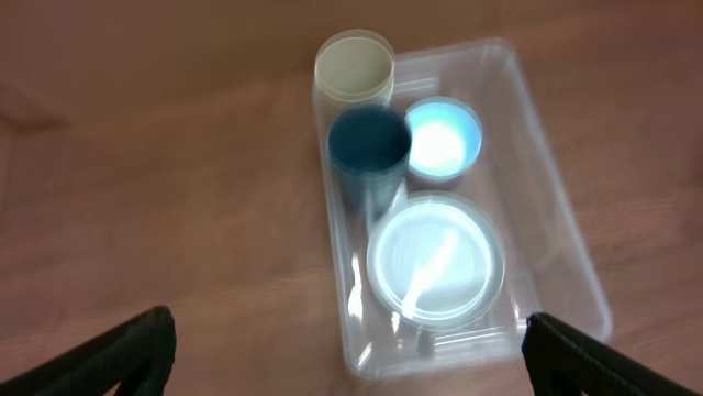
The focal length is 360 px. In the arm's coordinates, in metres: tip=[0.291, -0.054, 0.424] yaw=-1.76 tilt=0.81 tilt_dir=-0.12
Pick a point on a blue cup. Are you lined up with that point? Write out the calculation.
Blue cup: pixel (369, 139)
Where the gripper would land if lowered vertically: (373, 330)
Gap right in the picture ≈ -0.001 m
Gap up in the picture ≈ 0.208 m
Picture right, in the arm's axes = (cos(yaw), sin(yaw)) = (cos(-1.76), sin(-1.76)) = (-0.188, -0.982)
Picture up, in the arm's axes = (-sin(yaw), cos(yaw)) = (0.982, -0.188)
Move = gap right × picture right + gap up × picture up = -0.001 × (-0.188, -0.982) + 0.208 × (0.982, -0.188) = (0.204, -0.038) m
New position = tip + move = (0.291, -0.054) + (0.204, -0.038) = (0.495, -0.092) m
Length of the move = √(0.204² + (-0.038)²) = 0.208 m
Lined up (within 0.02 m)? 0.208 ≥ 0.02, so no
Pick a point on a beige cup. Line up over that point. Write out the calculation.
Beige cup: pixel (355, 65)
Where the gripper would land if lowered vertically: (373, 330)
Gap right in the picture ≈ -0.018 m
Gap up in the picture ≈ 0.304 m
Picture right, in the arm's axes = (cos(yaw), sin(yaw)) = (cos(-1.76), sin(-1.76)) = (-0.188, -0.982)
Picture up, in the arm's axes = (-sin(yaw), cos(yaw)) = (0.982, -0.188)
Move = gap right × picture right + gap up × picture up = -0.018 × (-0.188, -0.982) + 0.304 × (0.982, -0.188) = (0.302, -0.039) m
New position = tip + move = (0.291, -0.054) + (0.302, -0.039) = (0.593, -0.093) m
Length of the move = √(0.302² + (-0.039)²) = 0.305 m
Already lined up (within 0.02 m)? 0.305 ≥ 0.02, so no
